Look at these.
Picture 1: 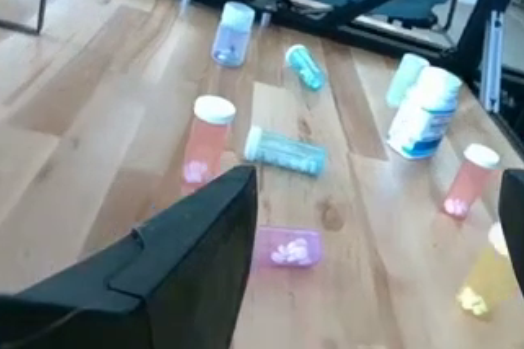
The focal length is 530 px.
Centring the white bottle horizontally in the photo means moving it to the left.
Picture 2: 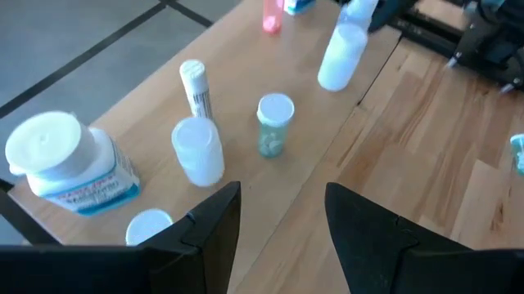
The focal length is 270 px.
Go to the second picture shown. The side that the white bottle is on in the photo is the left.
